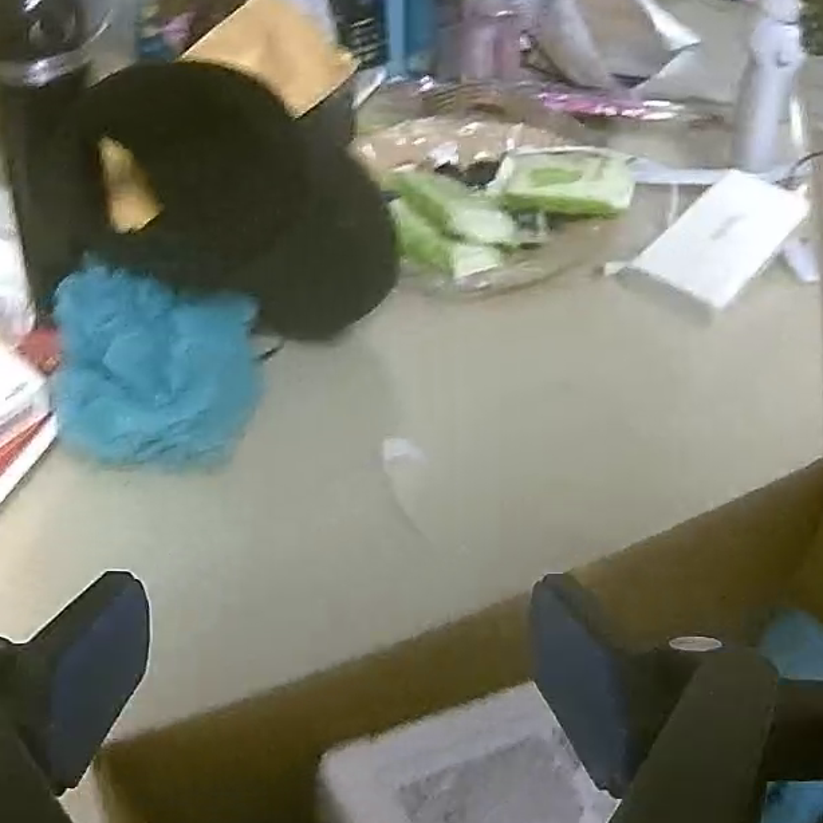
**Dragging the black flask to the right in the image: away from the centre or toward the centre?
A. away from the centre
B. toward the centre**
B. toward the centre

**Were the white pack swapped with the black flask, would the white pack move toward the left side of the frame?
A. no
B. yes**
B. yes

**Pushing the teal bath pouf from its left side in the image, would it travel toward the edge or the middle of the photo?
A. the middle
B. the edge**
A. the middle

**If the hand sits mid-frame, which side of it, right or left, has more room to spare because of the teal bath pouf?
A. left
B. right**
B. right

**Towing the black flask and the white pack away from the lens together, is the white pack the trailing one?
A. no
B. yes**
B. yes

